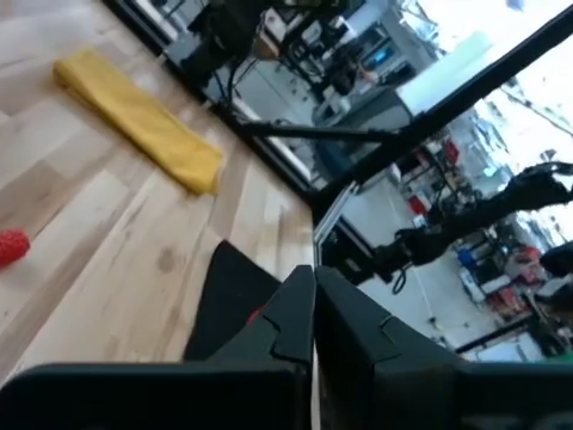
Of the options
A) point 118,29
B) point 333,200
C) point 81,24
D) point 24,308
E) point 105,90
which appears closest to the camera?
point 24,308

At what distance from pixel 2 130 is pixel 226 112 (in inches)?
17.60

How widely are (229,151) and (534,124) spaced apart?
4804 mm

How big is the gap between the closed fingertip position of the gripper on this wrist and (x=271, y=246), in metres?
0.503

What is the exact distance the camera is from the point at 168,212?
46.0 cm

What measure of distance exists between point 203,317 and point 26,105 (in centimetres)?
27.6

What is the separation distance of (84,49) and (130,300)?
1.164 feet

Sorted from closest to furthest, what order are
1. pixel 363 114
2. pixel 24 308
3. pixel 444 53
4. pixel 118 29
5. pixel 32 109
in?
1. pixel 24 308
2. pixel 32 109
3. pixel 118 29
4. pixel 363 114
5. pixel 444 53

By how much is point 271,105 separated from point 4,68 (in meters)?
3.636

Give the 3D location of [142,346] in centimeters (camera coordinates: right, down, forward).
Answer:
(-12.2, 11.2, 32.6)

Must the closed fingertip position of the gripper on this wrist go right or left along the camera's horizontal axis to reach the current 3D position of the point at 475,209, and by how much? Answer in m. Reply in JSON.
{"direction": "right", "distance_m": 0.389}

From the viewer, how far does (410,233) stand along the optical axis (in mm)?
925

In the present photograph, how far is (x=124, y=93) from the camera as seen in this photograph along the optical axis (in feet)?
1.701

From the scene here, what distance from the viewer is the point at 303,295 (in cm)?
8.3

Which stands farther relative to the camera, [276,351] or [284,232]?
[284,232]

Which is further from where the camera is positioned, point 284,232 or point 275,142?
point 275,142

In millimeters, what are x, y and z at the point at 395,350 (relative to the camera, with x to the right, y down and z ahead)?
(17, 21, 61)

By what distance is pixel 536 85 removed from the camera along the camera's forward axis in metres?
4.356

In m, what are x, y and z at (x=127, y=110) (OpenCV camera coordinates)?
(-0.207, -0.135, 0.499)

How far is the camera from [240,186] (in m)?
0.646

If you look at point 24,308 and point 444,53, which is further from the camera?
point 444,53

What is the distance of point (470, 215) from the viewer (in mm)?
819

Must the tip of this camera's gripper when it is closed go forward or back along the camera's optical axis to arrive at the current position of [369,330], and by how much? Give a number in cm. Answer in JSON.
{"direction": "back", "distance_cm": 4.2}

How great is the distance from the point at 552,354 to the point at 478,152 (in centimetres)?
235.7

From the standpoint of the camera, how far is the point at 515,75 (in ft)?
2.269

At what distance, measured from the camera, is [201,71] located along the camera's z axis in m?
0.705

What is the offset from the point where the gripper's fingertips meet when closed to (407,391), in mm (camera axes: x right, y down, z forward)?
(6, 2, -61)
